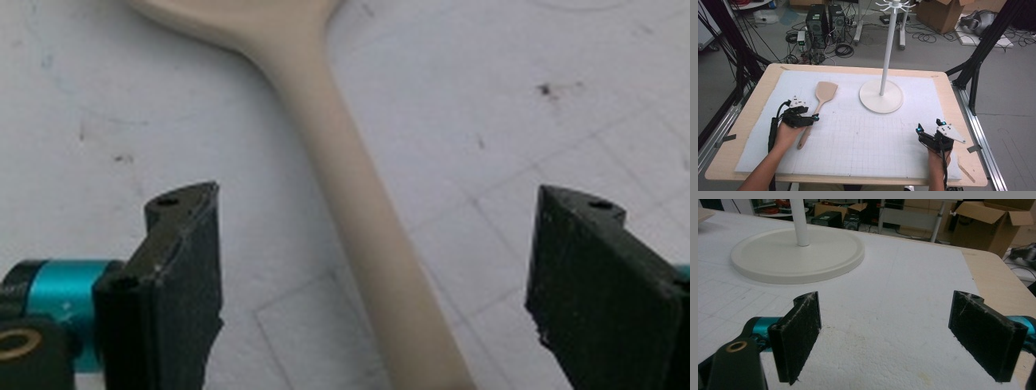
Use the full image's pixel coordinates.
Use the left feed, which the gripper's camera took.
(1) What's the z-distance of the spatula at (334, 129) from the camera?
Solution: 0.143m
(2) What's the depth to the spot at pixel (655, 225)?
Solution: 0.147m
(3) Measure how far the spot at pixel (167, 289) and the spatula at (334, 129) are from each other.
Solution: 0.079m
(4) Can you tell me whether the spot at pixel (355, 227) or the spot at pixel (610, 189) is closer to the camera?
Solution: the spot at pixel (355, 227)
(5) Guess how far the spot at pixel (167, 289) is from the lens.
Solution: 0.071m
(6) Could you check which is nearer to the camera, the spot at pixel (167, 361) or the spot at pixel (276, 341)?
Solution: the spot at pixel (167, 361)
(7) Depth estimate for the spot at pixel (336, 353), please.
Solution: 0.128m
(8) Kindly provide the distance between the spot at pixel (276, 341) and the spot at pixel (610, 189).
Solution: 0.091m
